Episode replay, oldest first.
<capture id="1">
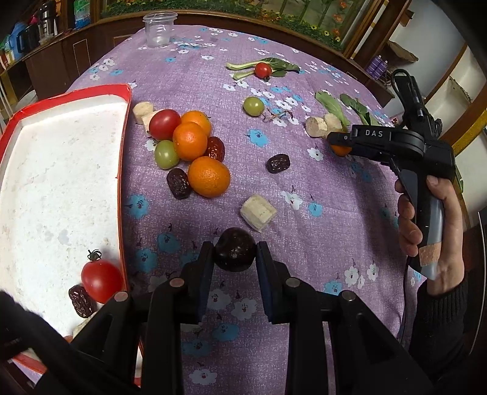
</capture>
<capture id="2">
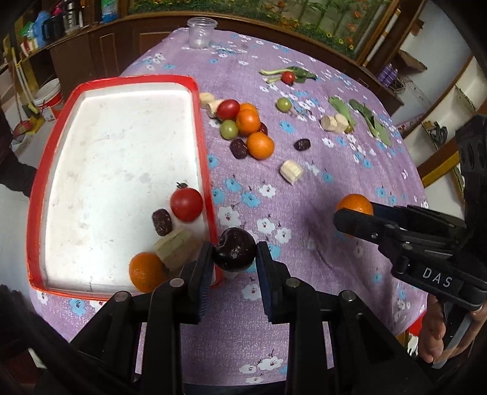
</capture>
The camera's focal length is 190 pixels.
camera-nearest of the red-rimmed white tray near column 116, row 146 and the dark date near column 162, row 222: dark date
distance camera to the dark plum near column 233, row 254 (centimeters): 10.8
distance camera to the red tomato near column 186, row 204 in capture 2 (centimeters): 16.8
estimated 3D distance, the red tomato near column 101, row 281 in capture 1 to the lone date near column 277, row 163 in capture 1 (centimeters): 19.0
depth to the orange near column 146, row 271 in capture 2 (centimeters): 12.8
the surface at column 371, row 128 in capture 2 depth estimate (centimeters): 38.6
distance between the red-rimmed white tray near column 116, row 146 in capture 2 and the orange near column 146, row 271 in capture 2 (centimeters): 16.2
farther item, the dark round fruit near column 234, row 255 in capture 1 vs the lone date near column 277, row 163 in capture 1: lone date
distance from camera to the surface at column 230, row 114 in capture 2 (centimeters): 23.2
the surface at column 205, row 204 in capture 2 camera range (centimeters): 18.2
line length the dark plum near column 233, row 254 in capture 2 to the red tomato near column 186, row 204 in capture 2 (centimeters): 7.9
